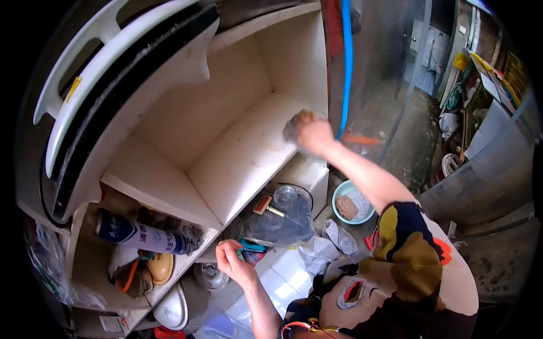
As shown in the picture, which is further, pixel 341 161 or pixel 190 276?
pixel 190 276

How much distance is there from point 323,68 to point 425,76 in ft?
9.857

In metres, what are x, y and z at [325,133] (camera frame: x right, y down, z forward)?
(0.112, -0.110, 0.421)

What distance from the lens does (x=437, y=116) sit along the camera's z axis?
4.665 ft

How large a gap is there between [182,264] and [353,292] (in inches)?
18.53

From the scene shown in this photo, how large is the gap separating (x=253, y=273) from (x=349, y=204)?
1114 mm

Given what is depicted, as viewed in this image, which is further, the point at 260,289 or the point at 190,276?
the point at 190,276

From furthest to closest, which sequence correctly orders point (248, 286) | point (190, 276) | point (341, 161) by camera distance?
1. point (190, 276)
2. point (341, 161)
3. point (248, 286)

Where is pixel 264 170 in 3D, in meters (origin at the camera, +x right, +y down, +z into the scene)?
(-0.046, -0.019, 0.490)

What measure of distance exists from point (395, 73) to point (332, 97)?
1657 millimetres

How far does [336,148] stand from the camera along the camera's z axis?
15.73 inches

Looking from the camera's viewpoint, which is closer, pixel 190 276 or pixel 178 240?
pixel 178 240

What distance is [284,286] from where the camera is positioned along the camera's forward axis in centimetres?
250.7

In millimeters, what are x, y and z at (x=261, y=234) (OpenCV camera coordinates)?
(-79, 235, 690)

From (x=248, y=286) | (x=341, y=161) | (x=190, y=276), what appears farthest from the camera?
(x=190, y=276)

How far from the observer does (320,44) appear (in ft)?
1.010

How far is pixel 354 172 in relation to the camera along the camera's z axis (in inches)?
14.34

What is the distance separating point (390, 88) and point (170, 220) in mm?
2300

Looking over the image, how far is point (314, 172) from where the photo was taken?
33.20 inches

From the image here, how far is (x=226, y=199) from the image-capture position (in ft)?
1.563

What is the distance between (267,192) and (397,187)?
576 millimetres

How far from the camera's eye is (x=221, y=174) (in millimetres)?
514

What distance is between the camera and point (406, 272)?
157mm
